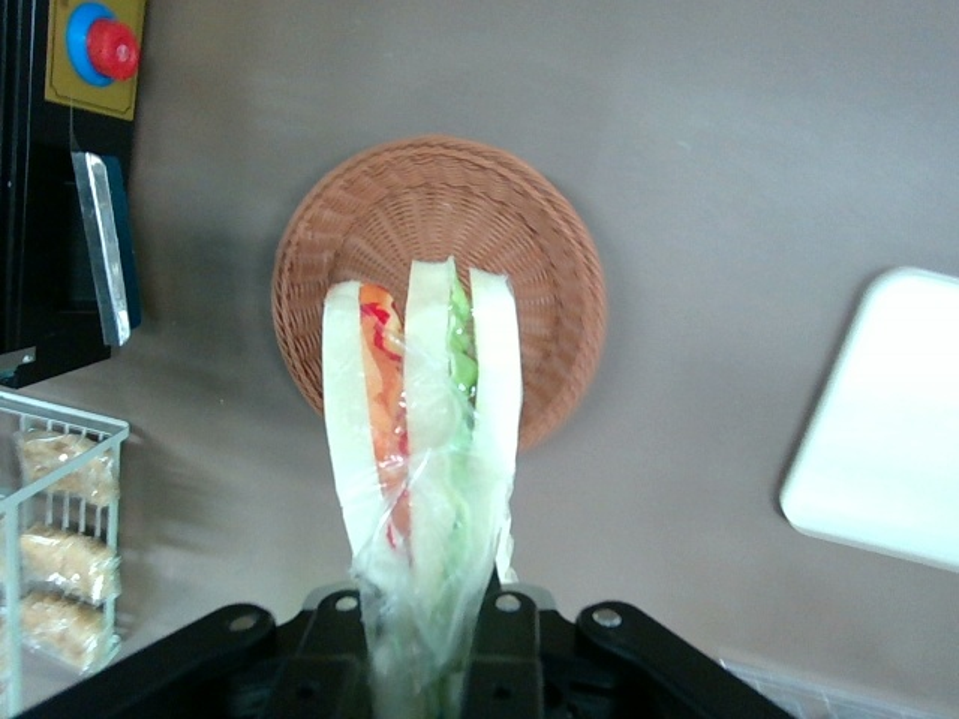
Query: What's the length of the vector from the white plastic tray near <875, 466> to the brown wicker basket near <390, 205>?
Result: 52.7 cm
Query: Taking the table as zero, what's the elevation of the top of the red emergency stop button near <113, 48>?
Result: 8.5 cm
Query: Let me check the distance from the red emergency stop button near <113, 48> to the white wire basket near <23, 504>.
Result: 51.0 cm
